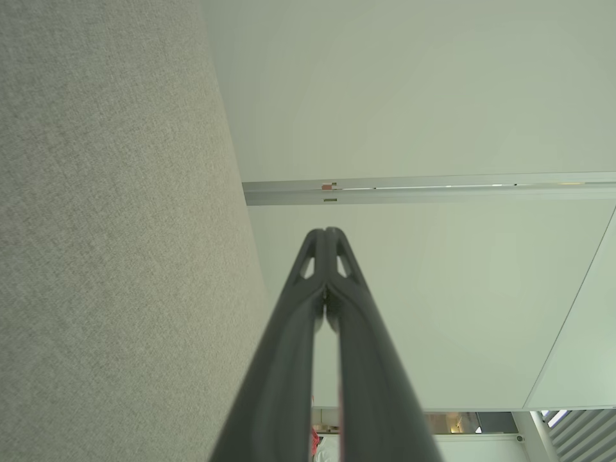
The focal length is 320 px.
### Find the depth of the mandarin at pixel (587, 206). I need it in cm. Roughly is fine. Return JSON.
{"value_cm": null}

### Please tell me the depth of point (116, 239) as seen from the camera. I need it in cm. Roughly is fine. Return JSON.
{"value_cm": 21}

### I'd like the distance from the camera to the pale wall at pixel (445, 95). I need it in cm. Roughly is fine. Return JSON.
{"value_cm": 63}

